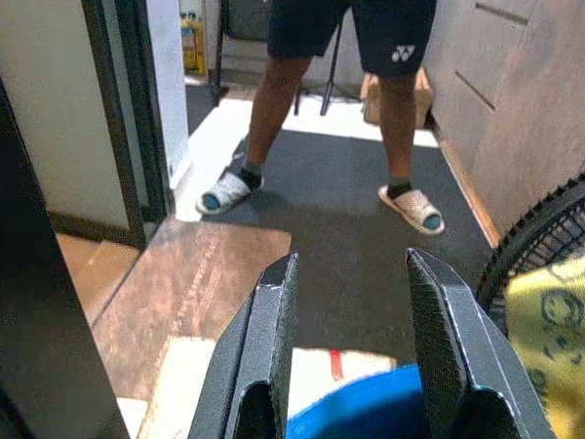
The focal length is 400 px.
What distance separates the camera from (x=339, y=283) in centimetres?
99.4

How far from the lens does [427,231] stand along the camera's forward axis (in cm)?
119.2

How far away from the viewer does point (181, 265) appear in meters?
1.002

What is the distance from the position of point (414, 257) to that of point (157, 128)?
1.002 meters

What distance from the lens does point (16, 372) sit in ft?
0.946

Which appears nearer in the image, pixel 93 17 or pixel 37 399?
pixel 37 399

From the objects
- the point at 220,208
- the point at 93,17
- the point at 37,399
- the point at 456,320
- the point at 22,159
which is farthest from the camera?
the point at 220,208

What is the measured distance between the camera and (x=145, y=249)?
1.042m

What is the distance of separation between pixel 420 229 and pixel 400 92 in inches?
16.16

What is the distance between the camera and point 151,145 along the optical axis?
3.311 feet

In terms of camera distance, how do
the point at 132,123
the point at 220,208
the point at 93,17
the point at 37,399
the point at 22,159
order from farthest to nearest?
the point at 220,208 > the point at 132,123 > the point at 93,17 > the point at 37,399 > the point at 22,159

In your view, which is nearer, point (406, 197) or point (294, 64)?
point (294, 64)

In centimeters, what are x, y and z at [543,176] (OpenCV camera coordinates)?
(62.9, -10.9, 97.8)

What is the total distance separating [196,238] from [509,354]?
106.4 centimetres

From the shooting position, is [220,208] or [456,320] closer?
[456,320]

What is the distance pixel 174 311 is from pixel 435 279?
87.1 cm

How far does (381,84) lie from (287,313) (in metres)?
1.126

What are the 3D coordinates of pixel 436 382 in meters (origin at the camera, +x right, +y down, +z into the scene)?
(0.029, 0.033, 0.080)

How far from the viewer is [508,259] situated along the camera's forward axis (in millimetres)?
334

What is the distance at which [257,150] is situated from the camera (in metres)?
1.194

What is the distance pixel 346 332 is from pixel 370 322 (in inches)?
2.58

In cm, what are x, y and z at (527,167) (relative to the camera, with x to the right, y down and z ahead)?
(63.5, -14.0, 105.3)

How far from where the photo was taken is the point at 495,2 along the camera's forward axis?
1323 millimetres
